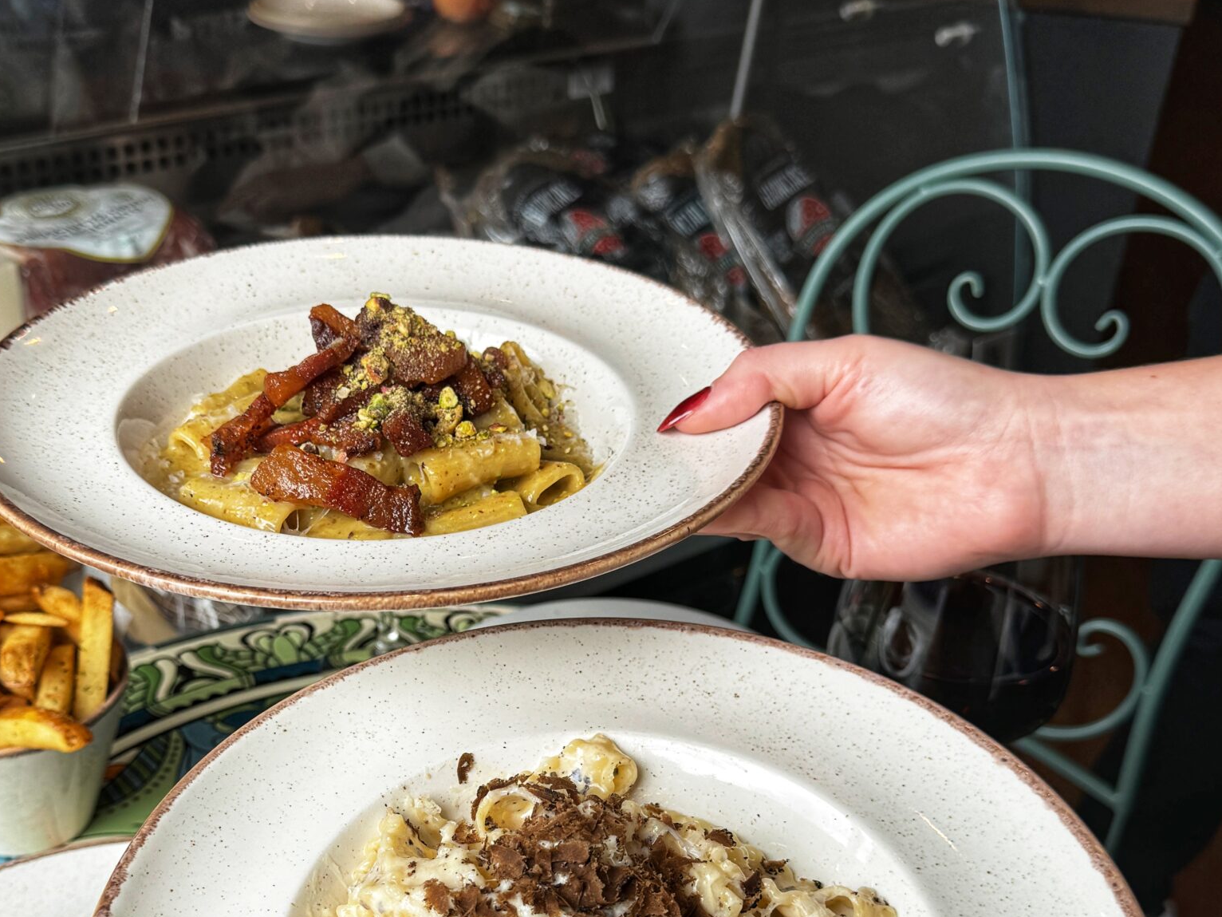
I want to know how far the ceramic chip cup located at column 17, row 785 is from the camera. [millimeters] 607
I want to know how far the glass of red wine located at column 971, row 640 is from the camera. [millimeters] 671
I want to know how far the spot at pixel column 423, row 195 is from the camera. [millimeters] 977
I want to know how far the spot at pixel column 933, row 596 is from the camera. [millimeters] 679
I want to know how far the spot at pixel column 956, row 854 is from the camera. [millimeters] 503
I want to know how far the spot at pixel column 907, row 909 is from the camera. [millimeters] 498
